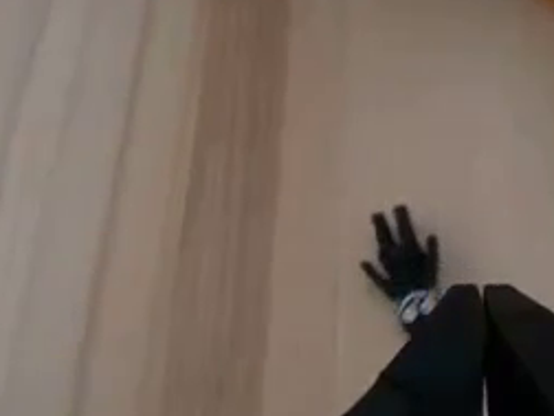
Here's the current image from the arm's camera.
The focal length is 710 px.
Verify: the point at column 478, row 36 has smaller depth from the camera than the point at column 75, row 115. Yes or no?
Answer:
yes
I need the actual distance from the point at column 447, row 36 to the point at column 75, row 115, not the on-screen one. Roughly is fine. Tell me briefly.
Answer:
12cm or so.
So how far is the point at column 478, row 36 from the point at column 225, row 89? Roughly is fine. Tell me briefly.
Answer:
Roughly 8cm.
Report the depth value at the point at column 344, row 53. Roughly is fine. Tell me briefly.
Answer:
Roughly 22cm.
How far back from the lens is the point at column 242, row 47? Roughly is fine. Tell me briefly.
Answer:
Around 23cm.
